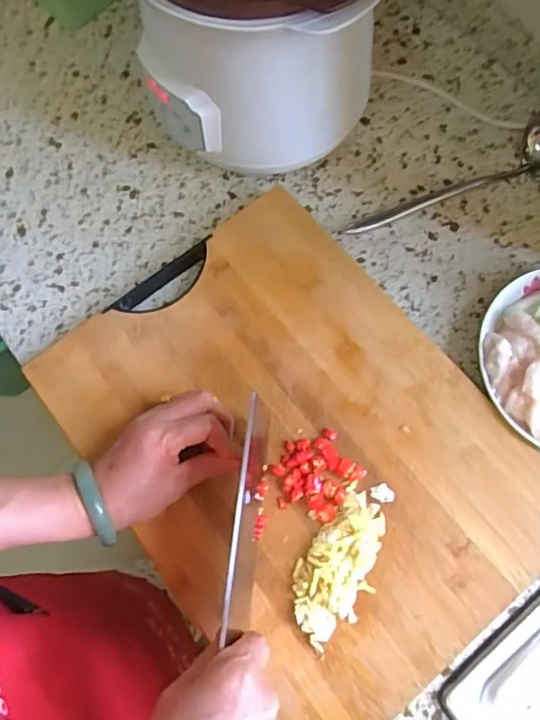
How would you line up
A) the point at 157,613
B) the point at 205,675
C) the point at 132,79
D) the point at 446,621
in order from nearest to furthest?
the point at 205,675, the point at 446,621, the point at 132,79, the point at 157,613

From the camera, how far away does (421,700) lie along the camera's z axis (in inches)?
16.39

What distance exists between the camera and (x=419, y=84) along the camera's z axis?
584mm

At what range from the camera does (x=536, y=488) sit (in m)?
0.43

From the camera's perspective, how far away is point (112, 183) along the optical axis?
0.56 meters

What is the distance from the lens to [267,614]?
419 mm

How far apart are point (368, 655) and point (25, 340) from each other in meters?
0.40

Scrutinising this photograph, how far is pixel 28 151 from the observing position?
580 millimetres

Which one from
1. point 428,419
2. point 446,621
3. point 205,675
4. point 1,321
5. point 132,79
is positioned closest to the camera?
point 205,675

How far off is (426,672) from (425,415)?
189 mm

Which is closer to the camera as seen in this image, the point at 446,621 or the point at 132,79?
the point at 446,621

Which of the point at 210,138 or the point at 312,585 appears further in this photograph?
the point at 210,138

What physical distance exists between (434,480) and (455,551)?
0.06 meters

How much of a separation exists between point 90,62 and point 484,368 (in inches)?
20.76

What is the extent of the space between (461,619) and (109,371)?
0.34m

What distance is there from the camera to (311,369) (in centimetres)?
47.3

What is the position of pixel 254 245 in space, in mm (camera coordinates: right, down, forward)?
(-14, -106, 509)

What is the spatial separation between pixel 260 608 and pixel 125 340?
0.25 meters

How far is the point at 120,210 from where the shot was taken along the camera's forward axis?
0.56 meters

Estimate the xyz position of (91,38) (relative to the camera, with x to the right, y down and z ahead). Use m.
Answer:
(-0.200, -0.361, 0.619)

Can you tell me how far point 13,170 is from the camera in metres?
0.57

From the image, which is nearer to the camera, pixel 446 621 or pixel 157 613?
pixel 446 621

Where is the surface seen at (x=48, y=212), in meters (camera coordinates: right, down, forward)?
(-0.222, -0.148, 0.558)
